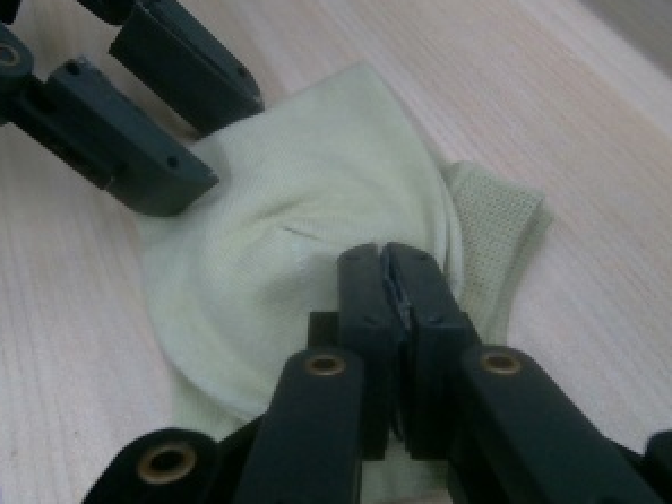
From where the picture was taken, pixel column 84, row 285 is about 0.14 m away.
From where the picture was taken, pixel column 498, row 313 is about 0.12 m away.
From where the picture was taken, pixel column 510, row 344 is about 0.11 m away.
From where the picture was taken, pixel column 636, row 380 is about 0.11 m away.
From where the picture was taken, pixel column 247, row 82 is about 0.14 m away.
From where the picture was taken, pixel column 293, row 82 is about 0.16 m away.
